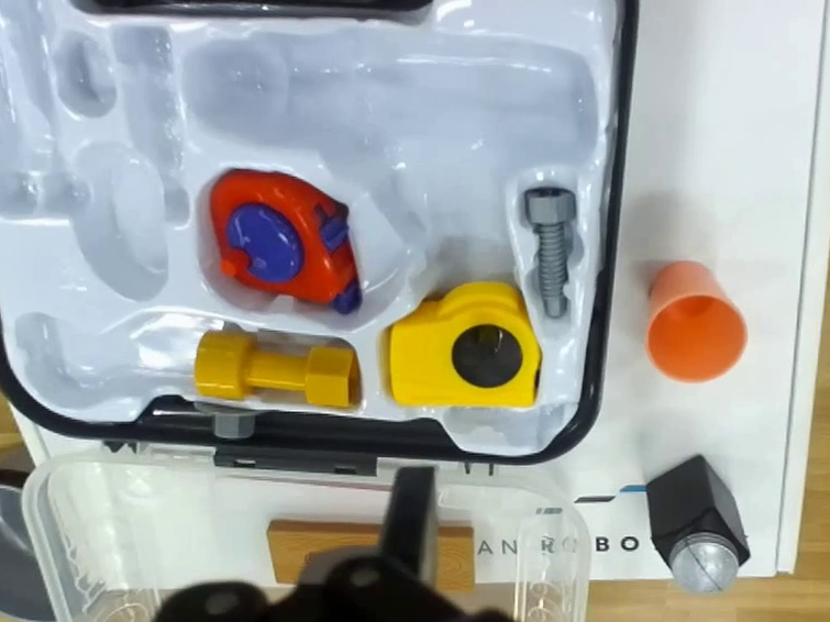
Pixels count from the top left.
<question>With a barrier placed midway between the grey screw seen at 552,253 and the orange cup, which side of it in the image, left or right, would the arm reach to grab the grey screw seen at 552,253?
A: right
B: left</question>
<answer>B: left</answer>
<question>Is the grey screw seen at 552,253's pixel column index in the image lower than the orange cup's?
A: yes
B: no</question>
<answer>A: yes</answer>
<question>After applying np.flipud to the image, which would appear higher, the black bottle seen at 694,499 or the orange cup?
A: the orange cup
B: the black bottle</question>
<answer>B: the black bottle</answer>
<question>With image rows numbered from the top starting at zero, is the row number of the orange cup smaller than that of the black bottle seen at 694,499?
A: yes
B: no</question>
<answer>A: yes</answer>
